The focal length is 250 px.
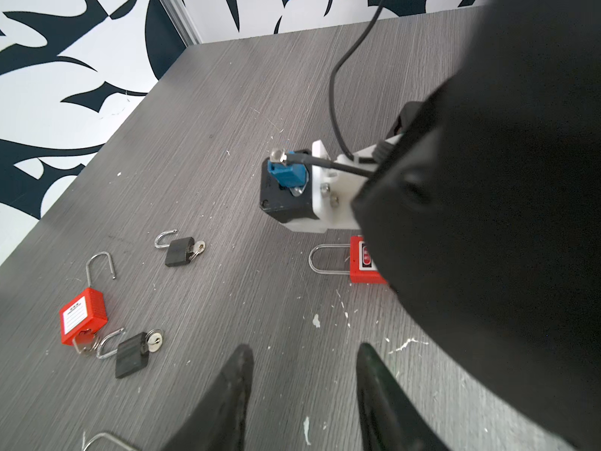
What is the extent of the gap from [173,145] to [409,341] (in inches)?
17.83

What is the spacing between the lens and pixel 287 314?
0.250 meters

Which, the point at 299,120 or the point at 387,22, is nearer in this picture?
the point at 299,120

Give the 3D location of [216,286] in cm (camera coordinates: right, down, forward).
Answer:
(-9.4, 6.3, 28.6)

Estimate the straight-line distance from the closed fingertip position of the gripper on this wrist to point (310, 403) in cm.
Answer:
14.5

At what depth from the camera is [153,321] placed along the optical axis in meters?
0.286

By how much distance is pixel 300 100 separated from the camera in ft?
1.348

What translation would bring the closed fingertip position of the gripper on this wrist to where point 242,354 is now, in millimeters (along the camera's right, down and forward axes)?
(-19, -6, -8)

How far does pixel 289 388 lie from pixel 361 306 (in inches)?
3.56

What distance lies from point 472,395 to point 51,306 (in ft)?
1.568

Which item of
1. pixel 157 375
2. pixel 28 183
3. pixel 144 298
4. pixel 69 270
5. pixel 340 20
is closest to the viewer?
pixel 157 375

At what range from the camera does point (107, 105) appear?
0.532m

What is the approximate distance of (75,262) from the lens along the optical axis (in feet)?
1.203

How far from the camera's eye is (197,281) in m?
0.296

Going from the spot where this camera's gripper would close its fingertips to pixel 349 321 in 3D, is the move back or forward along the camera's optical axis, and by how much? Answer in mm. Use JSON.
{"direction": "forward", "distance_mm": 135}

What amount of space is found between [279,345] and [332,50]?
469mm

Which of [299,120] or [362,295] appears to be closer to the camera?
[362,295]

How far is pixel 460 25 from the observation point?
0.392m

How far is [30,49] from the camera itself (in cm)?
41.8

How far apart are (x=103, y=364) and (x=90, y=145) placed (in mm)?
438

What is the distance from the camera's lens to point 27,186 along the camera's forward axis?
44.0 centimetres

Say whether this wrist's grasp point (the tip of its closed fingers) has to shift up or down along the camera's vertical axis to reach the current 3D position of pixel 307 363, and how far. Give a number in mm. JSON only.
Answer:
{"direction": "down", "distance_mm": 65}

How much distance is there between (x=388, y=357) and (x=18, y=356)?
42.8 cm

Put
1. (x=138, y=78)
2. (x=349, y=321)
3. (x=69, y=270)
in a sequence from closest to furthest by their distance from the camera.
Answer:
1. (x=349, y=321)
2. (x=69, y=270)
3. (x=138, y=78)

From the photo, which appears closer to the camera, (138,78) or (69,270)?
(69,270)

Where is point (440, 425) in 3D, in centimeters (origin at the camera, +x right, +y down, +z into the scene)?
(9.9, 13.3, 18.4)

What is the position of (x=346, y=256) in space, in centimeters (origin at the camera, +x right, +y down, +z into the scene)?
(4.8, 2.9, 26.2)
